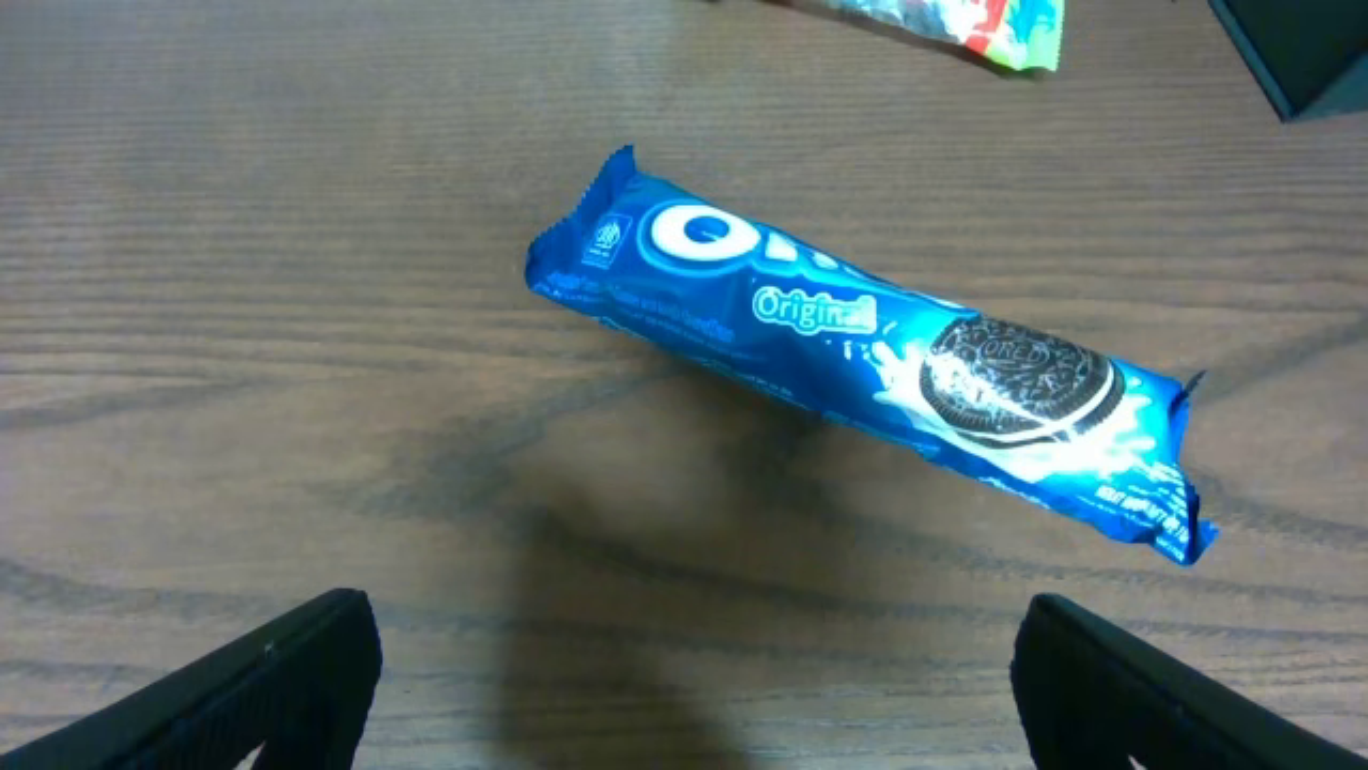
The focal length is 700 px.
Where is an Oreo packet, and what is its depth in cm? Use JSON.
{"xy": [1048, 418], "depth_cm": 16.6}
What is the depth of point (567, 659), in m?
0.19
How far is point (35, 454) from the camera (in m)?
0.21
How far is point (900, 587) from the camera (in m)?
0.19
